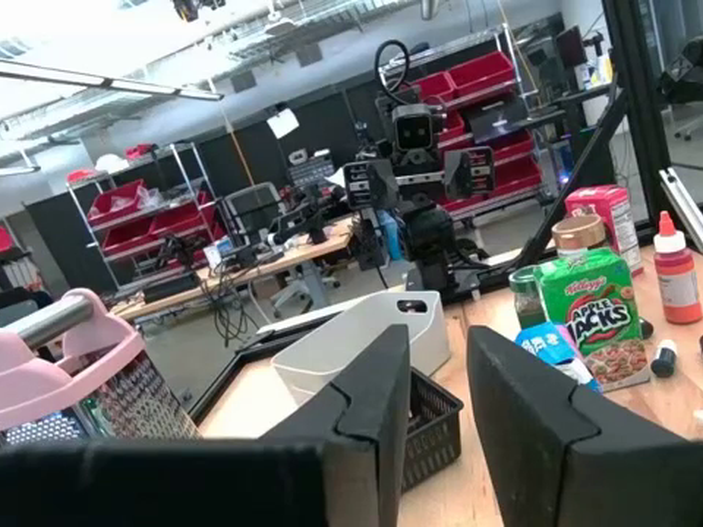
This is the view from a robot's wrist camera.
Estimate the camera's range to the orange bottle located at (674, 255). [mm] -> 477 millimeters
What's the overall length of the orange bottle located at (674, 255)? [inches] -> 4.7 inches
